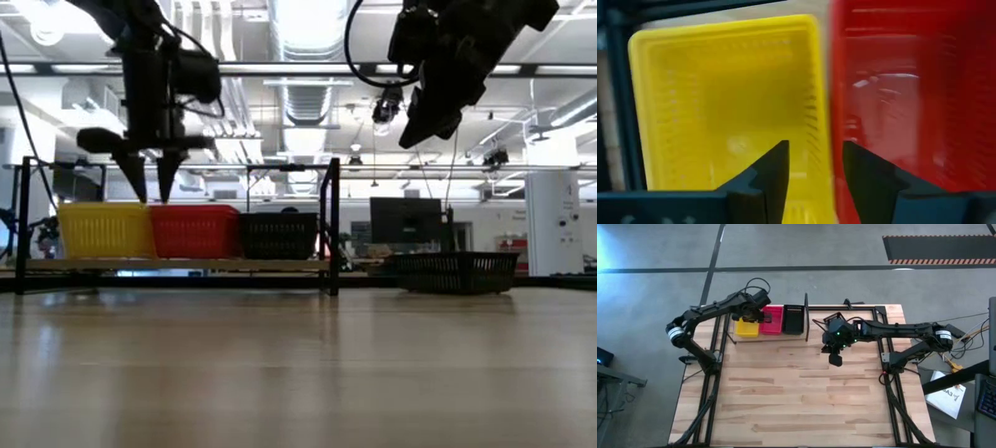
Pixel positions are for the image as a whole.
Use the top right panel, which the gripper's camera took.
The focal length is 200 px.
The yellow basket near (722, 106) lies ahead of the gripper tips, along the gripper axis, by 12.1 centimeters.
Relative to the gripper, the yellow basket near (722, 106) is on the left.
